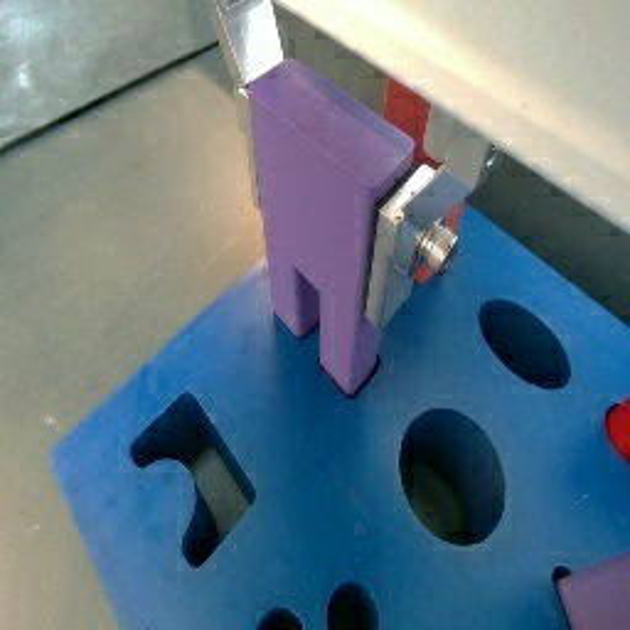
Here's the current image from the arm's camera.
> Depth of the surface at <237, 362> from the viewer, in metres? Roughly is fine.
0.18 metres
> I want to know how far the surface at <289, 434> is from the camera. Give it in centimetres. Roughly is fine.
17 centimetres
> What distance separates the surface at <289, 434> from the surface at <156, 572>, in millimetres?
63 millimetres
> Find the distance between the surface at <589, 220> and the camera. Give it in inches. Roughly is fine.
9 inches
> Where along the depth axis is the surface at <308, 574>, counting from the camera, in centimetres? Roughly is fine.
14 centimetres
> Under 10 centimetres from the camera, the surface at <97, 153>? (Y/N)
N
